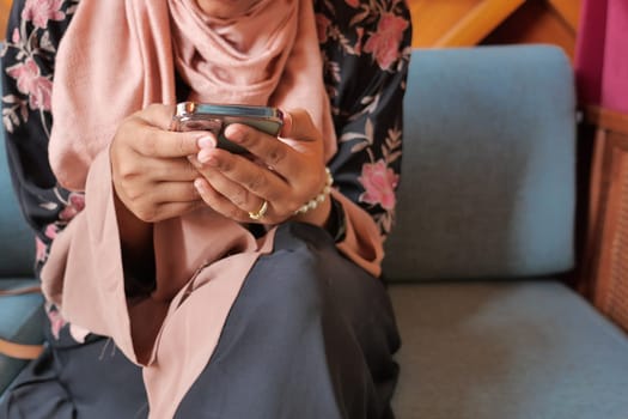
- Which is nearest the camera out of the black smartphone and the pearl bracelet located at (318, 196)?
A. the black smartphone
B. the pearl bracelet
- A
